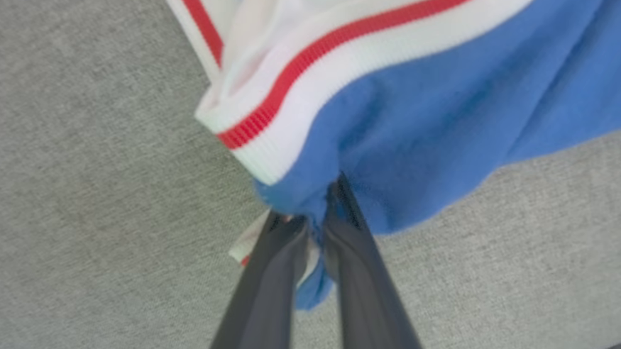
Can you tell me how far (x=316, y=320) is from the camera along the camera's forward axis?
0.460 ft

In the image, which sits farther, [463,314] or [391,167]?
[463,314]

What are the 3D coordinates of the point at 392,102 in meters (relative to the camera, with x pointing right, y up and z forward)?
(0.022, 0.019, 0.091)

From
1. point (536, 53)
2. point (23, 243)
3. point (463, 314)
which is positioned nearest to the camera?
point (536, 53)

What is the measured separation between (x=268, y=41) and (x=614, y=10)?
0.088 meters

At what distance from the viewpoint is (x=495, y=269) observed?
0.130m

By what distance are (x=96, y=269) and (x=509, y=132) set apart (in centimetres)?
14.5

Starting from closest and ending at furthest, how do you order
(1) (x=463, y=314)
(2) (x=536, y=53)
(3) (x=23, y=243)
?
(2) (x=536, y=53) → (3) (x=23, y=243) → (1) (x=463, y=314)

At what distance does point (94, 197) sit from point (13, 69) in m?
0.045

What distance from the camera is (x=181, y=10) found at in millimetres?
87

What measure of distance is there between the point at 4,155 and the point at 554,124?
16.8 centimetres

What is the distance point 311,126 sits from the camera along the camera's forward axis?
0.288ft

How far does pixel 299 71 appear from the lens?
0.267 ft

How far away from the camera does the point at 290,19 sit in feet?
0.259

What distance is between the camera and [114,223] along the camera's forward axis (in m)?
0.117

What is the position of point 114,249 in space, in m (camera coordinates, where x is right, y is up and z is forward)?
(-0.070, -0.027, 0.122)

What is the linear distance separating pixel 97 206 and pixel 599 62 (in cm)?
15.6

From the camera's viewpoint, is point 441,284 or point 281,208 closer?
point 281,208

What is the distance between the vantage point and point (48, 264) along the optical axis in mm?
125

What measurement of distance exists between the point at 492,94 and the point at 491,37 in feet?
0.051

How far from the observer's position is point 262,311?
6.4 cm

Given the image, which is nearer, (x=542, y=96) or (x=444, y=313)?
(x=542, y=96)

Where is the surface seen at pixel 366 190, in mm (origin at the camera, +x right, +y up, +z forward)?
(17, -5, 105)
